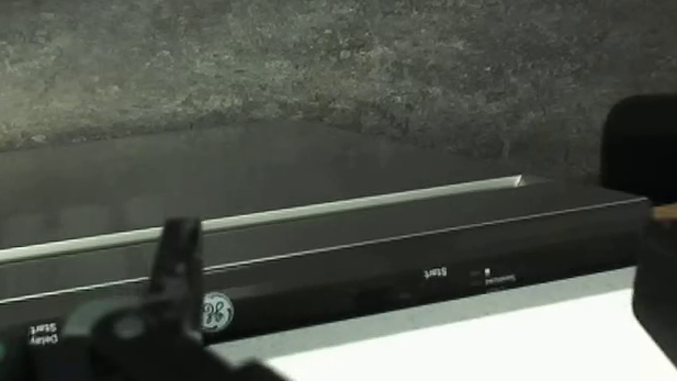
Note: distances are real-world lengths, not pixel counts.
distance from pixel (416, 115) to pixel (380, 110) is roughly 6.4 centimeters
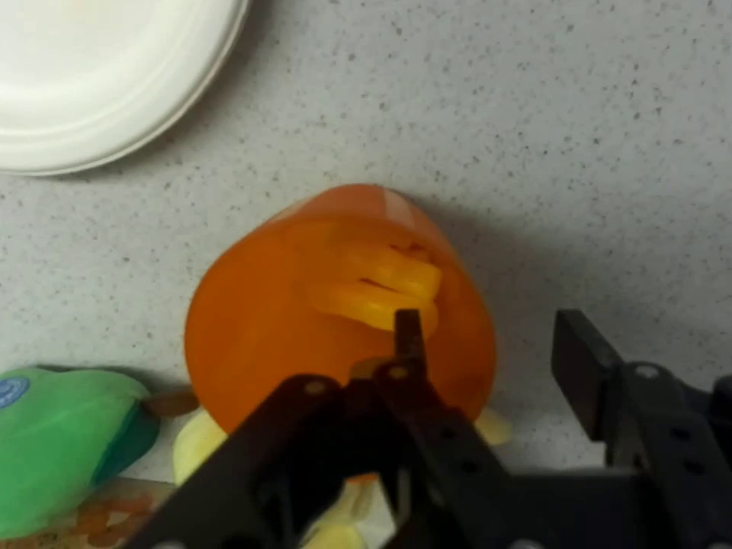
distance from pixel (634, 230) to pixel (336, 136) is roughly 11.1 centimeters
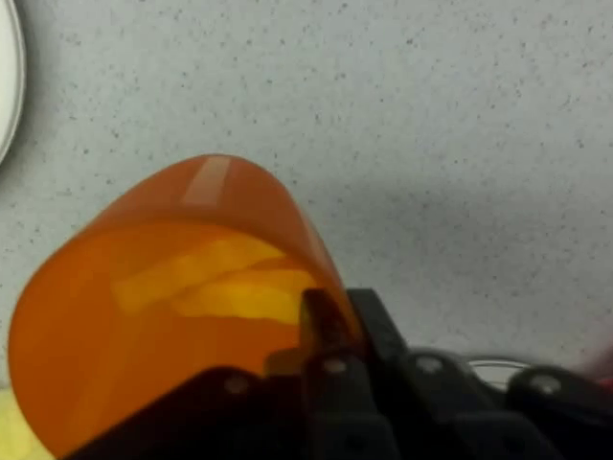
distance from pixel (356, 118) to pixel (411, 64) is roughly 3.4 centimeters
